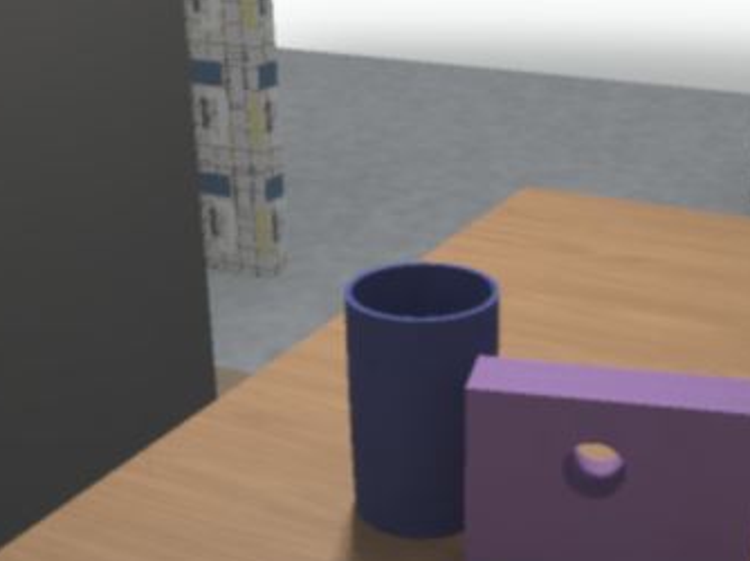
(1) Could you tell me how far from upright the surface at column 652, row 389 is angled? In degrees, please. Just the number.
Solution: 90
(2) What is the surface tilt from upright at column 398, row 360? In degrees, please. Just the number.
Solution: 0
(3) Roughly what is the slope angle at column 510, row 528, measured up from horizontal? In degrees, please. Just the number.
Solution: 90
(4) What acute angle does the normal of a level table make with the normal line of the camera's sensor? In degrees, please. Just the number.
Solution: 68
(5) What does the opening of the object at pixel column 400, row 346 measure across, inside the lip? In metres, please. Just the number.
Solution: 0.052
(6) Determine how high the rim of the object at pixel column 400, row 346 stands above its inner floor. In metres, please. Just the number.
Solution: 0.087
